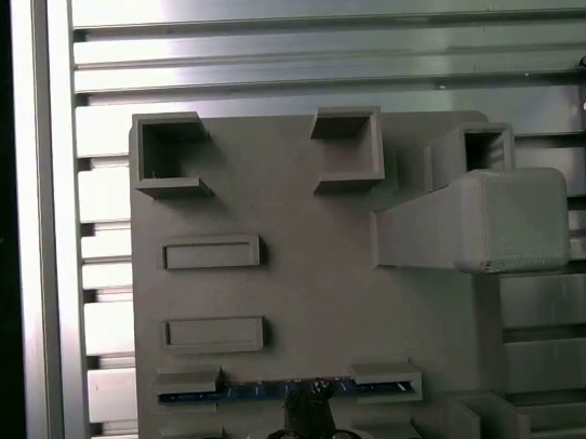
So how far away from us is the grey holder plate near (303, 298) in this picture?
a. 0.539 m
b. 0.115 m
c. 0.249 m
c

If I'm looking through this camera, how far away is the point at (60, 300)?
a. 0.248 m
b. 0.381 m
a

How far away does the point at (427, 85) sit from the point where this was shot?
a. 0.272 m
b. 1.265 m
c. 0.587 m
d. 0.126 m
a

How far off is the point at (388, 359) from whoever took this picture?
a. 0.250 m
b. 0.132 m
a

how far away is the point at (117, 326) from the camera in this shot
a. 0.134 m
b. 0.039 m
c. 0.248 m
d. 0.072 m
c

